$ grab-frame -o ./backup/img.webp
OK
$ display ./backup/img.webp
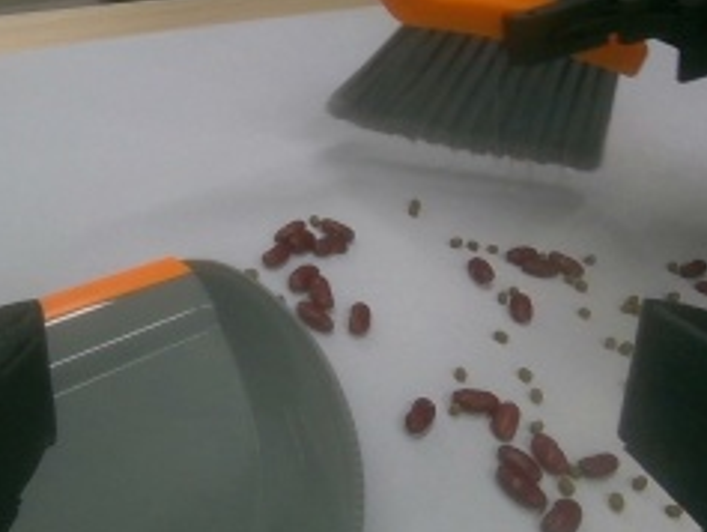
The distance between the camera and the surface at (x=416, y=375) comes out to 23 centimetres.
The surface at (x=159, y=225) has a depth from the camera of 26 centimetres.
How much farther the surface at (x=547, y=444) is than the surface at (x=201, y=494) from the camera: 4 centimetres.
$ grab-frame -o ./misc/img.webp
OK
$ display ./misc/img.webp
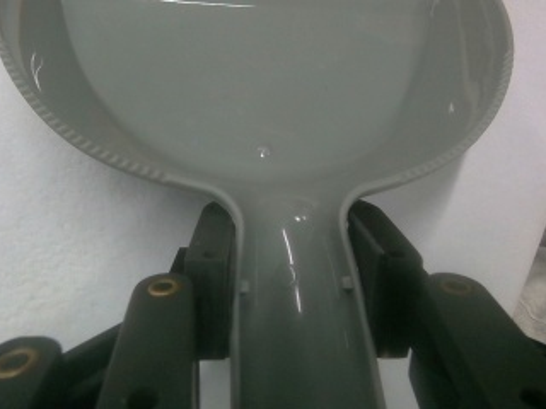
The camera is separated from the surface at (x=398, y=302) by 8 centimetres.
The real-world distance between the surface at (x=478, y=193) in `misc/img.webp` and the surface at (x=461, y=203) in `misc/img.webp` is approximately 1 centimetre.
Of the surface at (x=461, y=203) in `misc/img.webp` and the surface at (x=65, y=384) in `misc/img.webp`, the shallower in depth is the surface at (x=65, y=384) in `misc/img.webp`.
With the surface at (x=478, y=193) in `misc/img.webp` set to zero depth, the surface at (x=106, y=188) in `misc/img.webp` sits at -2 centimetres.
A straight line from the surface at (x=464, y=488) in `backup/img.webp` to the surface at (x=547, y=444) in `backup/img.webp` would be 4 centimetres long.
